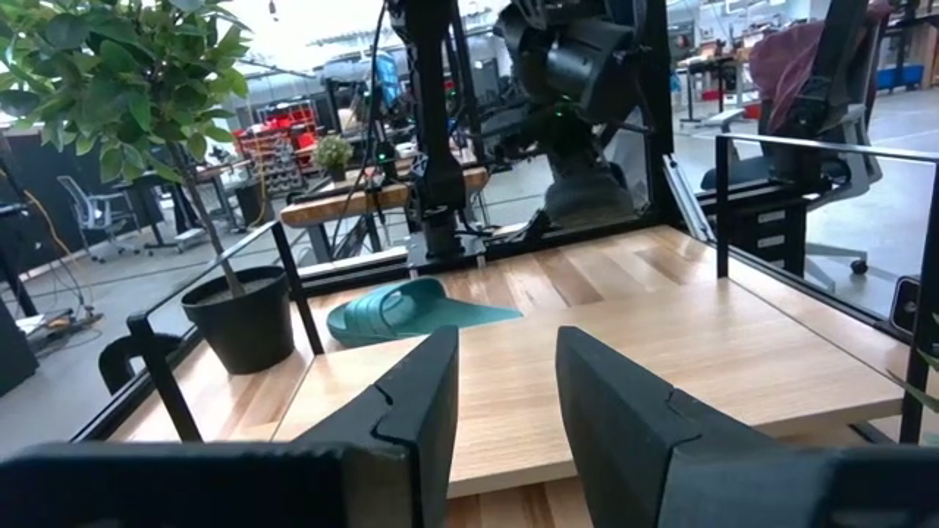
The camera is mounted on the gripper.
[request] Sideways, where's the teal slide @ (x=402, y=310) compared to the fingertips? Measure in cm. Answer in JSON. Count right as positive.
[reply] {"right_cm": -9.2}
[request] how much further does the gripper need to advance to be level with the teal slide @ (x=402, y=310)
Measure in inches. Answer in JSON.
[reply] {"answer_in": 15.7}
